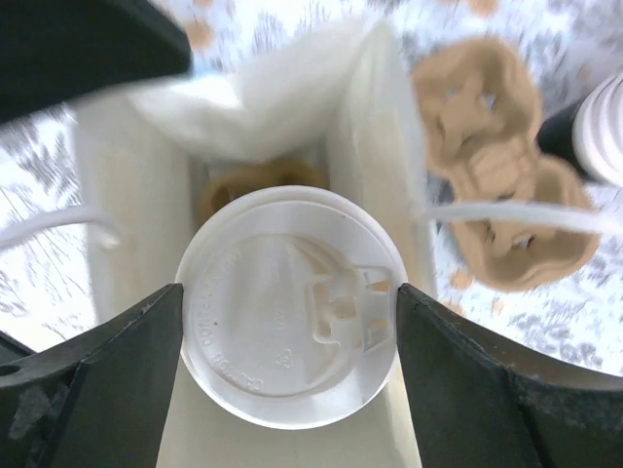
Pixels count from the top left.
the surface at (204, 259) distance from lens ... 6 inches
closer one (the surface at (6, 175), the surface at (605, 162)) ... the surface at (605, 162)
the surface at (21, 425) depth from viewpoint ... 2 inches
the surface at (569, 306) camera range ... 17 inches
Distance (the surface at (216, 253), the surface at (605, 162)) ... 12 inches
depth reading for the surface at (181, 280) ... 6 inches
